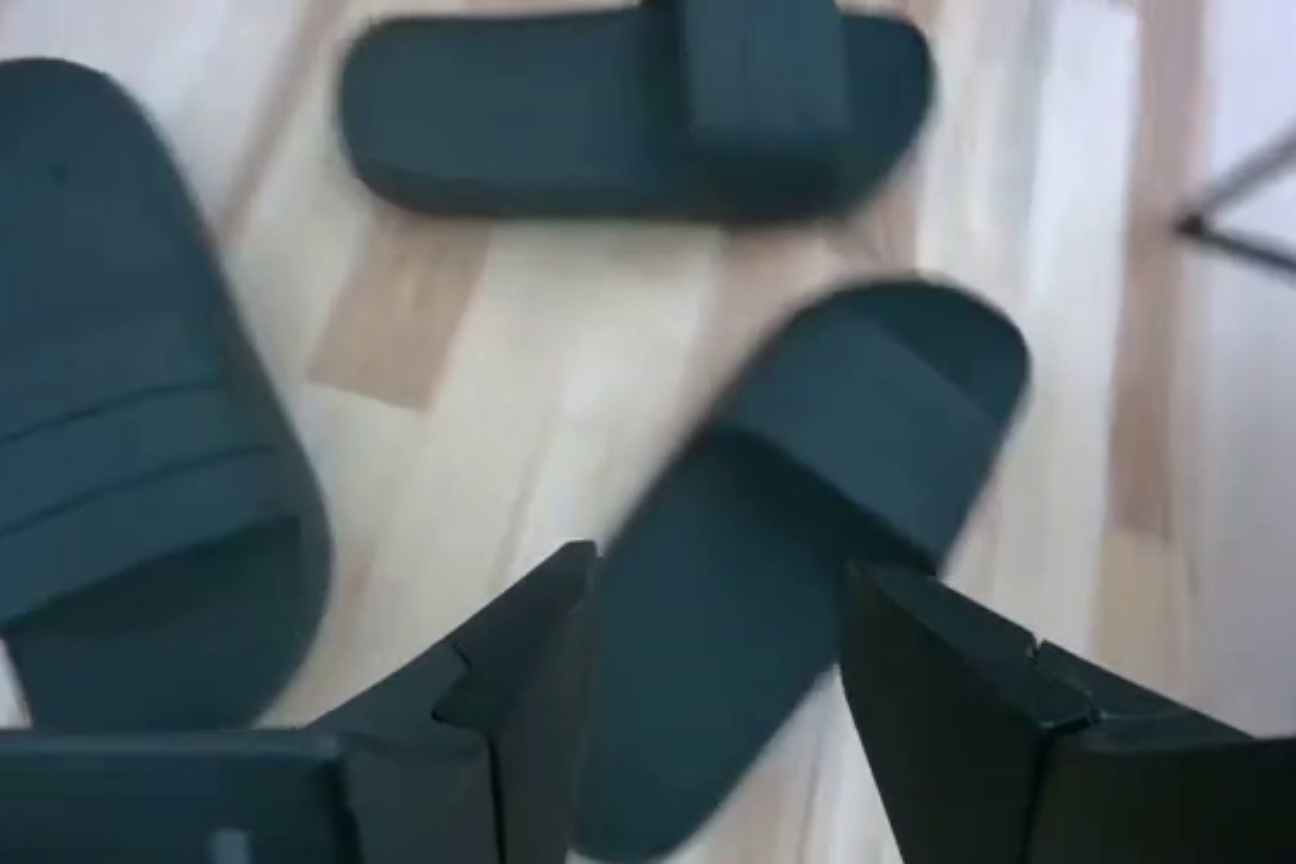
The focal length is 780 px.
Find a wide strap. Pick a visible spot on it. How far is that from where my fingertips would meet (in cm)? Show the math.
Where the fingertips would meet: pixel (719, 565), depth ≈ 10.9 cm
Wide strap: pixel (82, 454), depth ≈ 21.0 cm
Ahead = object depth − fingertip depth = 21.0 − 10.9 = 10.1 cm
Right of the fingertips ≈ -16.3 cm
Down from the fingertips ≈ -1.3 cm
Total distance = √(ahead² + right² + down²) = √(10.1² + (-16.3)² + (-1.3)²) = 19.2 cm
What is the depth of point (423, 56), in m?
0.290
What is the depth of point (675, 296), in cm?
31.0
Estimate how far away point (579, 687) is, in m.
0.088
